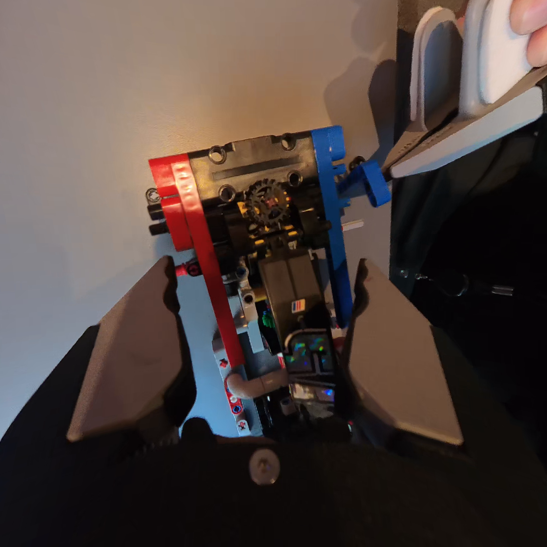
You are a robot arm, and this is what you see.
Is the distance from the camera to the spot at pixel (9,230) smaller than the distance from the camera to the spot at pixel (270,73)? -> yes
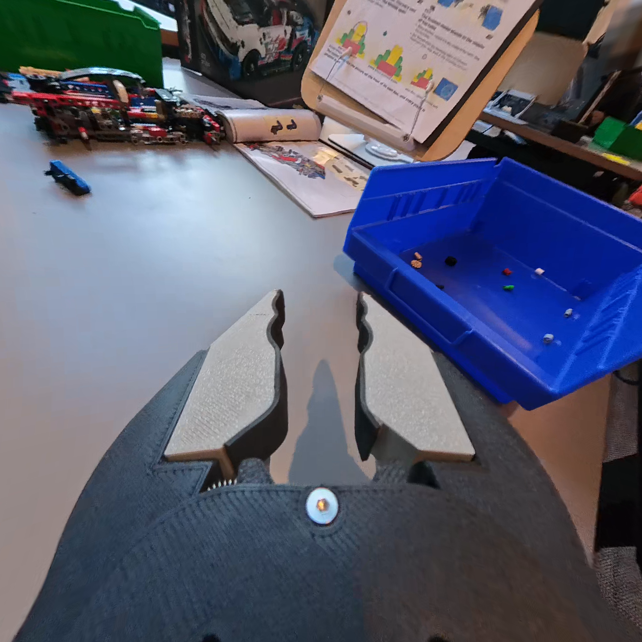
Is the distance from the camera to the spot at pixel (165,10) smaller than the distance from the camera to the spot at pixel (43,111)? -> no
